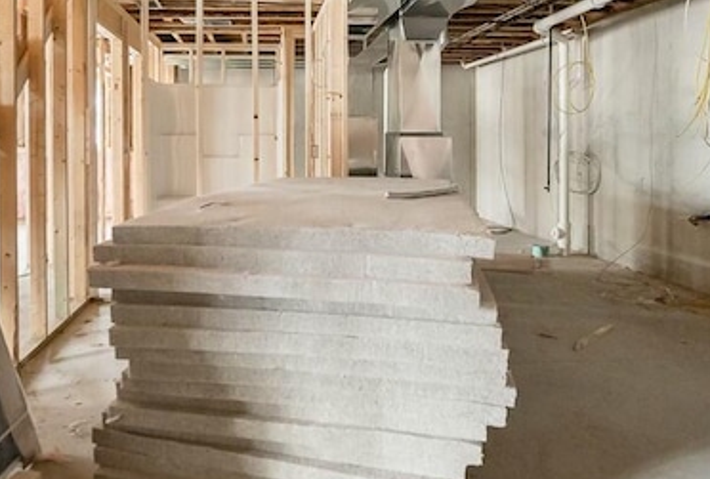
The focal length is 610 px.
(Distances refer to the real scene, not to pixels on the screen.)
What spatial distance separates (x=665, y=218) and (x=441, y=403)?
14.0 ft

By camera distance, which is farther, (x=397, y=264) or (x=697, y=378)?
(x=697, y=378)

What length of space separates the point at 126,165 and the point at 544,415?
349cm

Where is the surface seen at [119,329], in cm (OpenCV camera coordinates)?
(-74, 28, 188)

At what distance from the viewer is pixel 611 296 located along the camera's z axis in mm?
4921

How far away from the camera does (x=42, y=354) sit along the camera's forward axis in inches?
126

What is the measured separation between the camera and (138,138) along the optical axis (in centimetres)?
452

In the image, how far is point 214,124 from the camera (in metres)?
4.46

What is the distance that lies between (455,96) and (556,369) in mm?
6532

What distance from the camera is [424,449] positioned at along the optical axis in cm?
185

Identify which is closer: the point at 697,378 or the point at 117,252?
the point at 117,252

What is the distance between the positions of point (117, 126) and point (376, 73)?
3.15 meters

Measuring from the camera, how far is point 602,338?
3882 millimetres

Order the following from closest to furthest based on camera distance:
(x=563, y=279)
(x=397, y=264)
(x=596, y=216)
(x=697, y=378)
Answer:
(x=397, y=264)
(x=697, y=378)
(x=563, y=279)
(x=596, y=216)

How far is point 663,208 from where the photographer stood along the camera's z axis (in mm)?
5393

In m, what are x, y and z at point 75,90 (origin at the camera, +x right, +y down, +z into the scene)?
(-1.82, -0.97, 3.75)

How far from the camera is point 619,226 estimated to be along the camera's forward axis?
238 inches

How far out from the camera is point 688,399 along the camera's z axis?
3042mm

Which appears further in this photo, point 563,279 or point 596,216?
point 596,216

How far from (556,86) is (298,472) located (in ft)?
19.3

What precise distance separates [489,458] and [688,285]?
138 inches

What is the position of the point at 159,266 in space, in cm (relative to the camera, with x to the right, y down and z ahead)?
(-61, 8, 188)

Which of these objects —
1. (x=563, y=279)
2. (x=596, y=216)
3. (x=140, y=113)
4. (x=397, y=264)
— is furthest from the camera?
(x=596, y=216)
